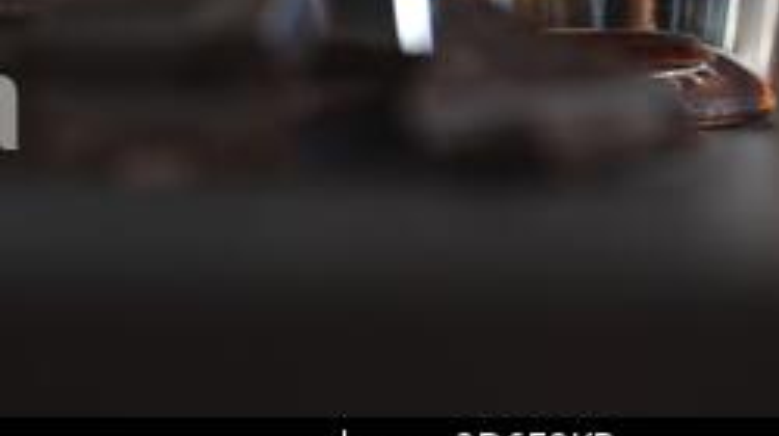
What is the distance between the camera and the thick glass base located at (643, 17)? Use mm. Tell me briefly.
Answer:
Around 454 mm.
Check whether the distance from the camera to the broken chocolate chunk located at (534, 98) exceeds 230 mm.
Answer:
yes
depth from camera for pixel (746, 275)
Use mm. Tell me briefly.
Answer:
About 381 mm from the camera.
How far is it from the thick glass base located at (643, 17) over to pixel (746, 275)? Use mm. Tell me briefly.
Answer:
approx 75 mm
